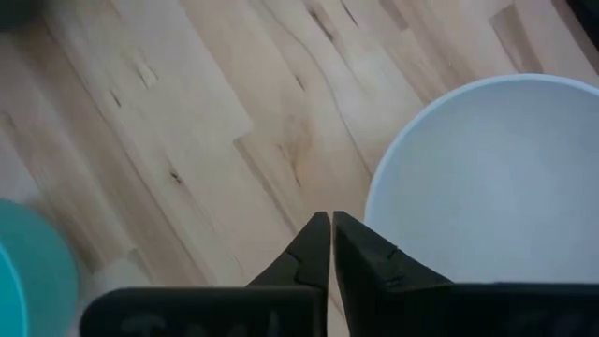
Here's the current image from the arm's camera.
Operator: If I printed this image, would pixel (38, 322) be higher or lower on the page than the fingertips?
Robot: Lower.
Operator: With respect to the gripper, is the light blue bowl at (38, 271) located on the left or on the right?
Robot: Left.
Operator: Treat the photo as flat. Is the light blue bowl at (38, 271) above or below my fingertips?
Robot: Below.
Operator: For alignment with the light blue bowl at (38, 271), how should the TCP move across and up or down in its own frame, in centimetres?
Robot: Left 17.5 centimetres / down 7.0 centimetres.
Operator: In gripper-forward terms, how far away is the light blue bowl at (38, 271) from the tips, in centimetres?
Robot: 5.8 centimetres.
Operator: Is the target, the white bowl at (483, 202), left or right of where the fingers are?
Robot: Right.
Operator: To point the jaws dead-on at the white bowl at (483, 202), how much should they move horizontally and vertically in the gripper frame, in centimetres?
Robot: Right 10.9 centimetres / down 3.4 centimetres.
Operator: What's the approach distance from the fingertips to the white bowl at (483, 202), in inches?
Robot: 3.3 inches.
